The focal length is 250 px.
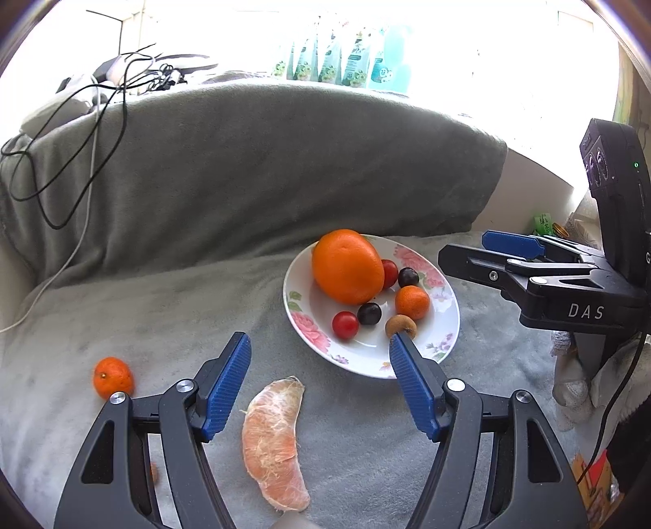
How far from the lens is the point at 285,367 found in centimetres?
20.3

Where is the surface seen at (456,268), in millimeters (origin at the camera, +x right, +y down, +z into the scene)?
(78, -1, 128)

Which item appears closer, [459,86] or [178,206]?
[178,206]

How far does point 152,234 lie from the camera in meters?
0.253

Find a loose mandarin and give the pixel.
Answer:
(112,377)

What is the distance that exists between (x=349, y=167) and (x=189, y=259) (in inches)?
9.10

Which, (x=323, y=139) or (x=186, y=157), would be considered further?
(x=323, y=139)

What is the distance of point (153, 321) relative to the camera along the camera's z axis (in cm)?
20.6

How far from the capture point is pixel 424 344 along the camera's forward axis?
8.46 inches

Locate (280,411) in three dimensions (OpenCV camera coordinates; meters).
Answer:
(-0.029, 0.103, 0.160)

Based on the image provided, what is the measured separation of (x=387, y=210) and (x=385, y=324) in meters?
0.185

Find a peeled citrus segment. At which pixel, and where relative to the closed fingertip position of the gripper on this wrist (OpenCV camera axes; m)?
(276, 442), offset (-0.030, 0.083, 0.010)

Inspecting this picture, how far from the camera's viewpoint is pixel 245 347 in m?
0.106

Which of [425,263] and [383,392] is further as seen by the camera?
[425,263]

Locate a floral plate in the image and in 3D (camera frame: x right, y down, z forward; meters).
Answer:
(442, 309), at (0.129, 0.042, 0.241)

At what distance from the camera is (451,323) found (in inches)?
8.79

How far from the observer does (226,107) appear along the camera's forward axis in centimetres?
19.3

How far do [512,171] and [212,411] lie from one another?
604 millimetres

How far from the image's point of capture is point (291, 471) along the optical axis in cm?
13.0

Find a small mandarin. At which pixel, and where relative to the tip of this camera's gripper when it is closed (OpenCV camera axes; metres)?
[412, 302], offset (0.090, -0.003, 0.102)

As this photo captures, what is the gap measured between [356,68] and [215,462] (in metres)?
0.782
